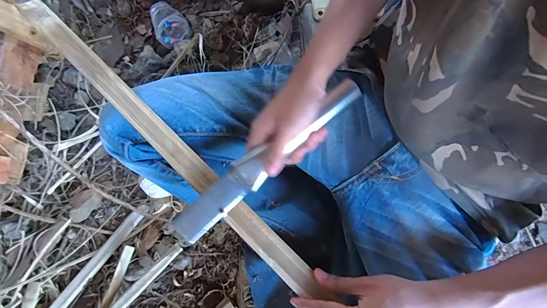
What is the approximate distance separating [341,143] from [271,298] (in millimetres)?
248

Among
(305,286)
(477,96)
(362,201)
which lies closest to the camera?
(477,96)

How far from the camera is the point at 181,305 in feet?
1.718

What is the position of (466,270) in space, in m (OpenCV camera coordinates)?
(0.227, 0.136, 0.337)

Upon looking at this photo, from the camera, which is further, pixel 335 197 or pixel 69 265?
pixel 69 265

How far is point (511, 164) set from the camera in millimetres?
292

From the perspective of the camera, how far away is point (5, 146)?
520mm

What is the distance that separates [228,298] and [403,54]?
19.12 inches

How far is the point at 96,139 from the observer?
60.0 cm

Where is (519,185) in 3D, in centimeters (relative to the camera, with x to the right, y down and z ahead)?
(26.6, 3.4, 31.0)

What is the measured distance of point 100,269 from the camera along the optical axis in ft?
1.736

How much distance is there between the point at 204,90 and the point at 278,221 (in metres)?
0.222

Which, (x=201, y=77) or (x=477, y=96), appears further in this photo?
(x=201, y=77)

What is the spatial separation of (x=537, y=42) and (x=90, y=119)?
2.316 ft

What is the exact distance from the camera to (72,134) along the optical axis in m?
0.598

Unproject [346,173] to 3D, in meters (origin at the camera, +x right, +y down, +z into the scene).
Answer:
(0.095, 0.025, 0.373)

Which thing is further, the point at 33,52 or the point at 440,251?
the point at 33,52

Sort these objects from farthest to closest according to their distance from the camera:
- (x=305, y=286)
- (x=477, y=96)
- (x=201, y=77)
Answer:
(x=201, y=77)
(x=305, y=286)
(x=477, y=96)

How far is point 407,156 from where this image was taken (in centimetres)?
32.4

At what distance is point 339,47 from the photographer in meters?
0.341

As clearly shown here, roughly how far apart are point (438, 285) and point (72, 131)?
0.690m

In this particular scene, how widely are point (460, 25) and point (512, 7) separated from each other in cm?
3.1

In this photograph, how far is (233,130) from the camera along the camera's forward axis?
0.381 metres
